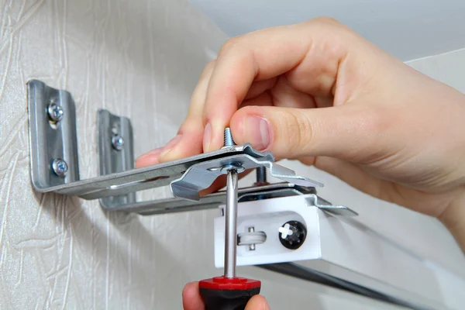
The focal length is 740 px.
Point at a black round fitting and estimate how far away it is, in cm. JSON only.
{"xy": [294, 235], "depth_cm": 41.3}
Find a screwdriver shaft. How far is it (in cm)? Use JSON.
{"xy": [231, 224], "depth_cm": 37.9}
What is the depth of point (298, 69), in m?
0.55
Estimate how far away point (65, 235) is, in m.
0.46
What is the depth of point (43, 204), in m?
0.45
